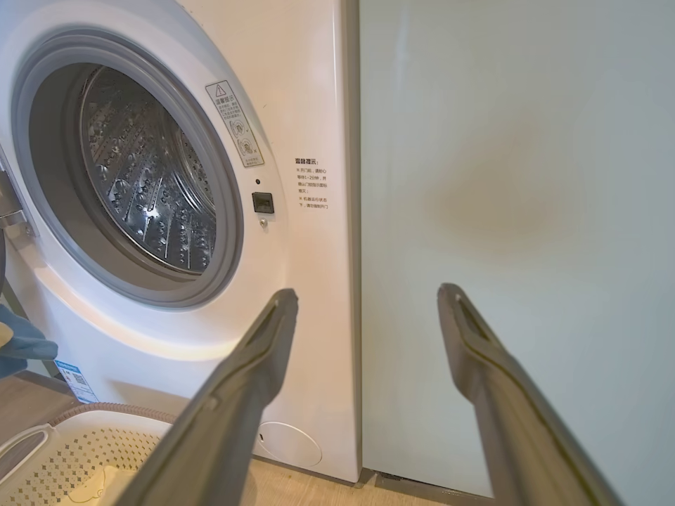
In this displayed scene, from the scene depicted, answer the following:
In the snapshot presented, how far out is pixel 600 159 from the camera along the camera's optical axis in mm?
238

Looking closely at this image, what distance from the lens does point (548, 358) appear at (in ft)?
1.072

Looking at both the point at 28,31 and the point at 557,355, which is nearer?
the point at 557,355

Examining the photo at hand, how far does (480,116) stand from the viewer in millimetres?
252

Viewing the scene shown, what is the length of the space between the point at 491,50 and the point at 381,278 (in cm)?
21.4

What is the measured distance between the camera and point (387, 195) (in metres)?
0.303

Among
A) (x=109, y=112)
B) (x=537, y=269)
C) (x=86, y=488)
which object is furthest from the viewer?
(x=86, y=488)

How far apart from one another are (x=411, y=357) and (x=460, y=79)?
0.919 ft

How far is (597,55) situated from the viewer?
0.211 metres

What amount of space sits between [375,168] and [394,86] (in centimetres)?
6.7

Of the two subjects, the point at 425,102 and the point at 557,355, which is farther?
the point at 557,355

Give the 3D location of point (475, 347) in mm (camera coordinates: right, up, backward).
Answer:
(32, -22, -78)

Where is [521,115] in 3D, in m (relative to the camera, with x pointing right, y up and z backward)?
(0.136, 0.103, -0.242)

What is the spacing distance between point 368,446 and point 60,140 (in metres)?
0.591

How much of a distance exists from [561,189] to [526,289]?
0.096m

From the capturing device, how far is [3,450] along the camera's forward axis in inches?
18.45

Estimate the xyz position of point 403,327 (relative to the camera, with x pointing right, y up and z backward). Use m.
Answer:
(0.070, -0.080, -0.364)

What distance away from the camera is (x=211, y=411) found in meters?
0.066

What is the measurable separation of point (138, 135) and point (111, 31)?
146 millimetres

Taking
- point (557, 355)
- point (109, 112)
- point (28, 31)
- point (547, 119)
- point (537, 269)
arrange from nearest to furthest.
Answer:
point (547, 119)
point (537, 269)
point (557, 355)
point (28, 31)
point (109, 112)

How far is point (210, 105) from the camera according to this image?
33.6cm

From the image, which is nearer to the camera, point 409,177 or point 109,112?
point 409,177

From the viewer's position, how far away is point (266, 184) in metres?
0.355
